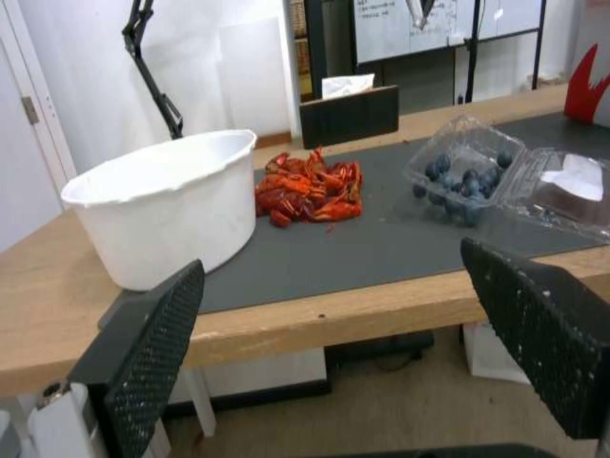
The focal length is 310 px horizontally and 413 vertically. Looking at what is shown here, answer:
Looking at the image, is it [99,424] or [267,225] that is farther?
[267,225]

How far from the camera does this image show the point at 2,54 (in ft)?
2.091

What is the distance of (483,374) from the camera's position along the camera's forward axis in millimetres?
1136

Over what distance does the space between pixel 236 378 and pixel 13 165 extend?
816mm

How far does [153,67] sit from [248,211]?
0.641 m

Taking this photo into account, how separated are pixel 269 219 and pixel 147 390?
1.178 feet

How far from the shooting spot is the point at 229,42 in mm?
787

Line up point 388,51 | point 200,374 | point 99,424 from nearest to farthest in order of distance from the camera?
point 99,424 → point 200,374 → point 388,51

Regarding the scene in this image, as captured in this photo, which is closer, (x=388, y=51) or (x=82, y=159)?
(x=82, y=159)

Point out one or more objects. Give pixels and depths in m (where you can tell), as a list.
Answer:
- clear takeout container (464,175)
- white bowl (169,197): 0.284 m

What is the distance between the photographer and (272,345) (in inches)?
10.97

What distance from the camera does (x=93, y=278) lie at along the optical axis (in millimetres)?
383

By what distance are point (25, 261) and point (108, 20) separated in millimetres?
530

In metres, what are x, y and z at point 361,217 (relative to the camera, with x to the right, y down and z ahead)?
(0.072, -0.020, 0.401)

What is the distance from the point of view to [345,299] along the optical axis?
0.942ft

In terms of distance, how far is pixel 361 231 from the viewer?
0.372 meters

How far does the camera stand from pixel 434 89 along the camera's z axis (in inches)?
106.18

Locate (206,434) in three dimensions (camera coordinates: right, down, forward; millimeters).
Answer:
(-364, 539, 1136)
